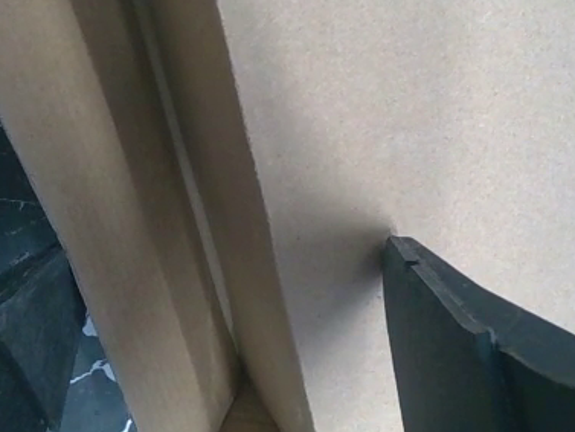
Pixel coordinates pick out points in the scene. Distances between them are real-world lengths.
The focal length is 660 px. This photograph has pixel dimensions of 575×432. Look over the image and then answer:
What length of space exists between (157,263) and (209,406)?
0.167ft

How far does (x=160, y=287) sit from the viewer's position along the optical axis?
0.162m

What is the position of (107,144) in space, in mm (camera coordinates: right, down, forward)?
(-39, -15, 140)

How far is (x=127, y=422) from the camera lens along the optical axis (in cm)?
21.5

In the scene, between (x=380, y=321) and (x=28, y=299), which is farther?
(x=380, y=321)

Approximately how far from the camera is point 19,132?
0.121 meters

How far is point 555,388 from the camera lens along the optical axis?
2.56 inches

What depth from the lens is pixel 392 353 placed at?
0.458 feet

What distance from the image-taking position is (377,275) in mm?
154

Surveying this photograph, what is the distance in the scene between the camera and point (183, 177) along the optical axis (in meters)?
0.164

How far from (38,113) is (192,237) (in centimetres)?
5.8

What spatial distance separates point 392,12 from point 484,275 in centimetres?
7.5

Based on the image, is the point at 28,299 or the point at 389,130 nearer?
the point at 28,299

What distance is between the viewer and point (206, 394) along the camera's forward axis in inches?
7.31

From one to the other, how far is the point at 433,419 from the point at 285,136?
2.23 inches

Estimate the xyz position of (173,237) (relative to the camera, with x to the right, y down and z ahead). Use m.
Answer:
(-0.029, 0.005, 0.164)

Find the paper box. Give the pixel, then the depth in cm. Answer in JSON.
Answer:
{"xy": [534, 28], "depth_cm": 14.4}

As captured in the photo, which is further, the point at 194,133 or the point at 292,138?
the point at 194,133
